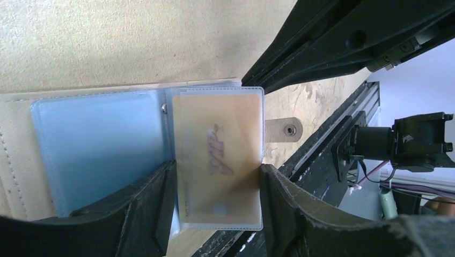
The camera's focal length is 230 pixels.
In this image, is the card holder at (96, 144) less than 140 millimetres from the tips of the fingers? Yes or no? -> yes
